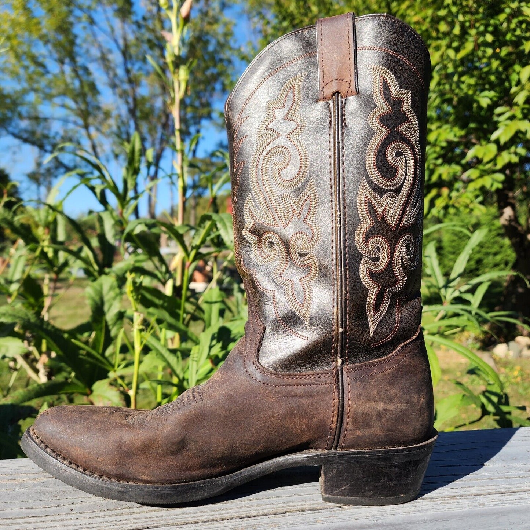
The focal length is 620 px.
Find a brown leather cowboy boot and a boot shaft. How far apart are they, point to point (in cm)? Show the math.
Brown leather cowboy boot: pixel (300, 291), depth ≈ 46.1 cm
Boot shaft: pixel (331, 190), depth ≈ 45.2 cm
Gap across the image ≈ 7.8 cm
Depth gap = 46.1 − 45.2 = 0.9 cm
Total distance = √(gap across the image² + depth gap²) = √(7.8² + 0.9²) = 7.9 cm
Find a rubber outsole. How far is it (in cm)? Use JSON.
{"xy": [262, 468], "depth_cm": 46.4}
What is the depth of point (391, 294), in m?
0.47
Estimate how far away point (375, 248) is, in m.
0.46
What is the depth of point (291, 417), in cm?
45.7
